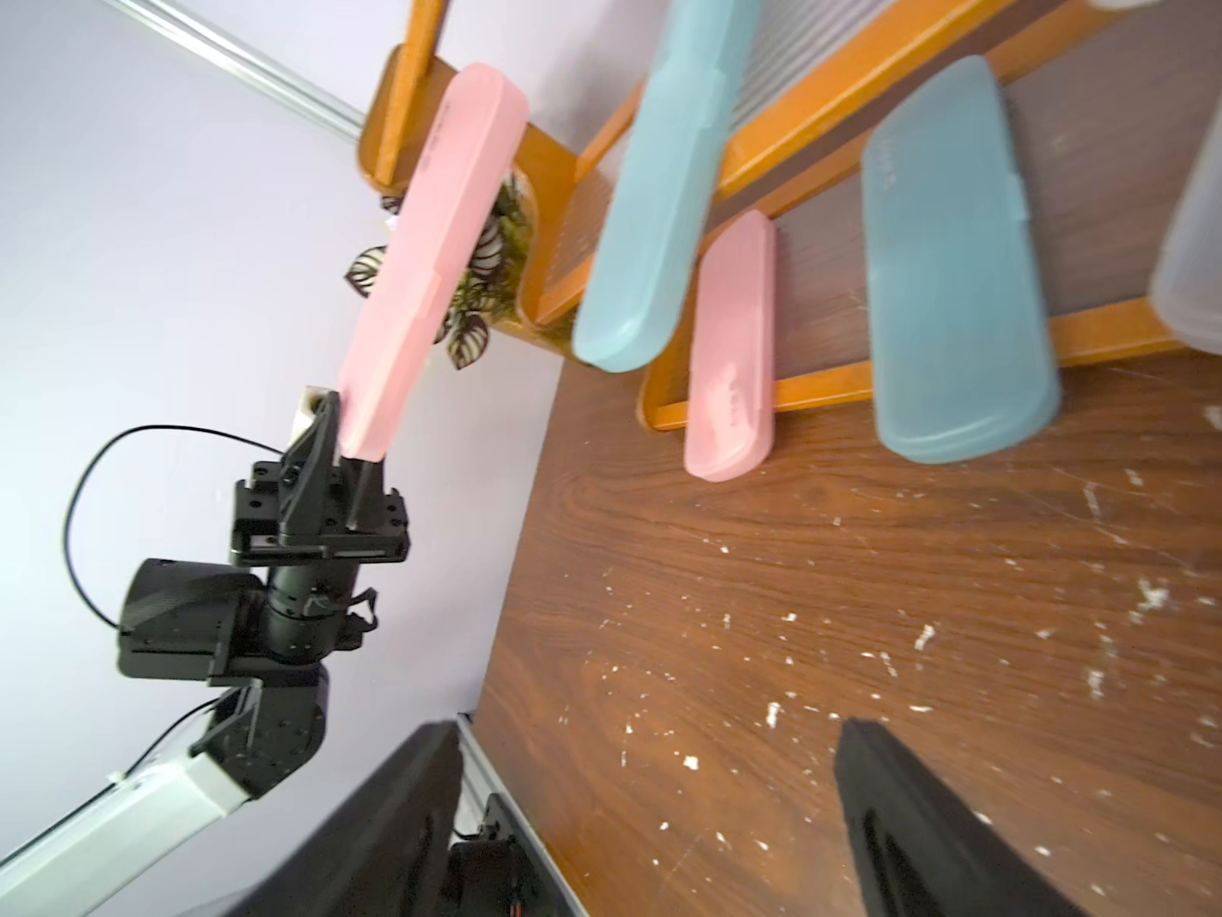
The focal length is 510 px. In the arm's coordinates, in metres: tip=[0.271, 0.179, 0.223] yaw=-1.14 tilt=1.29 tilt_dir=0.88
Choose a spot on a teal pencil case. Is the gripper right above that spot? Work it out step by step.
Teal pencil case: at (967, 390)
Spot straight below the gripper: (1090, 790)
Gap right in the picture: about 0.028 m (measured parallel to the ground, though from here the point appears left of the landing spot)
Gap up in the picture: about 0.141 m
Picture right, in the arm's axes = (cos(yaw), sin(yaw)) = (cos(-1.14), sin(-1.14)) = (0.418, -0.909)
Picture up, in the arm's axes = (-sin(yaw), cos(yaw)) = (0.909, 0.418)
Move = gap right * picture right + gap up * picture up = 0.028 * (0.418, -0.909) + 0.141 * (0.909, 0.418) = (0.140, 0.033) m
New position = tip + move = (0.271, 0.179) + (0.140, 0.033) = (0.411, 0.212) m
Distance to move = sqrt(0.140^2 + 0.033^2) = 0.144 m
Lined up (within 0.02 m)? 0.144 >= 0.02, so no
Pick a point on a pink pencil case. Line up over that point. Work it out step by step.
Pink pencil case: at (473, 141)
Spot straight below the gripper: (1090, 790)
Gap right in the picture: about -0.070 m
Gap up in the picture: about 0.266 m
Picture right, in the arm's axes = (cos(yaw), sin(yaw)) = (cos(-1.14), sin(-1.14)) = (0.418, -0.909)
Picture up, in the arm's axes = (-sin(yaw), cos(yaw)) = (0.909, 0.418)
Move = gap right * picture right + gap up * picture up = -0.070 * (0.418, -0.909) + 0.266 * (0.909, 0.418) = (0.213, 0.175) m
New position = tip + move = (0.271, 0.179) + (0.213, 0.175) = (0.484, 0.354) m
Distance to move = sqrt(0.213^2 + 0.175^2) = 0.276 m
Lined up already (within 0.02 m)? 0.276 >= 0.02, so no
